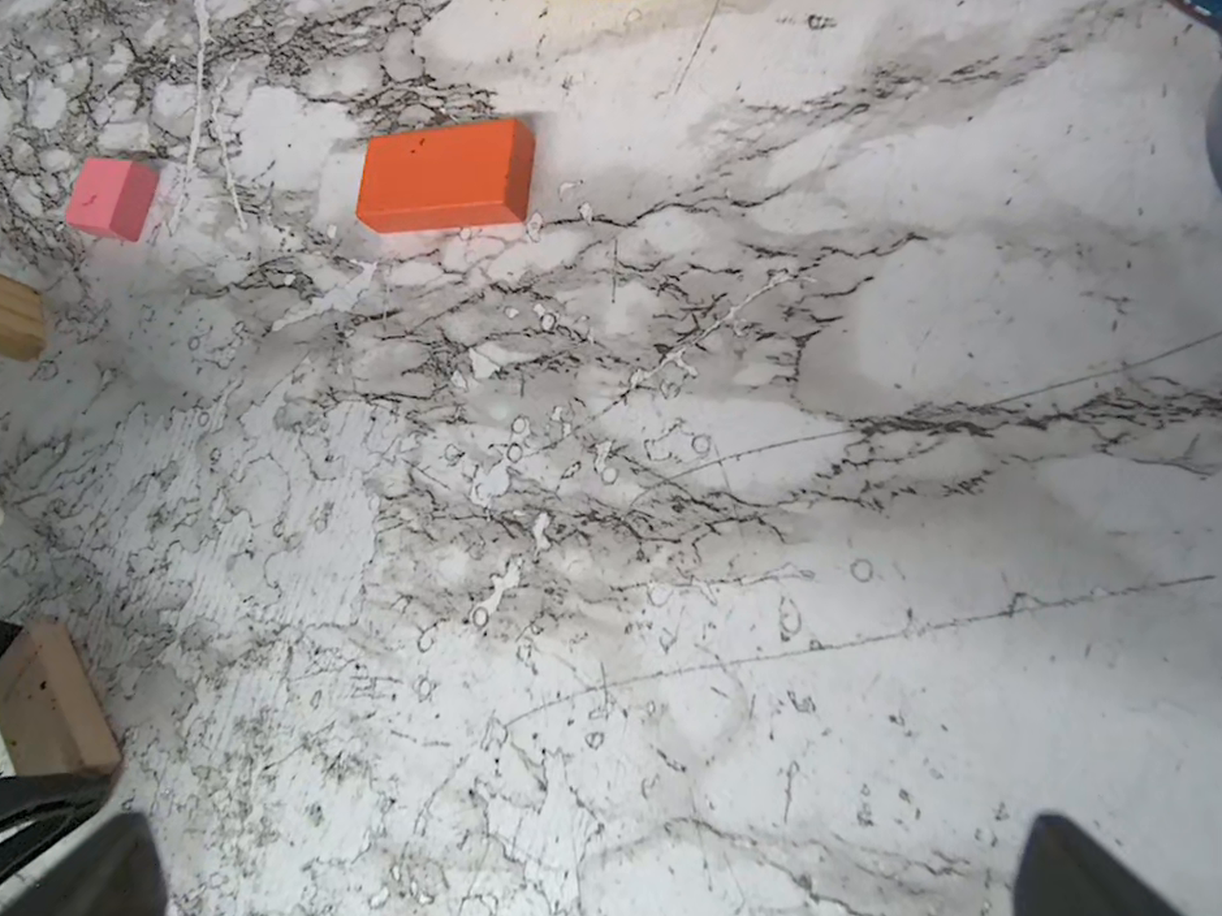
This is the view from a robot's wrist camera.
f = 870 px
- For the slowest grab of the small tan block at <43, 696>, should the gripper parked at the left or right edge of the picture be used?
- Right
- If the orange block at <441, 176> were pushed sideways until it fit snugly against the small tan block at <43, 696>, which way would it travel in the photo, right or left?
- Left
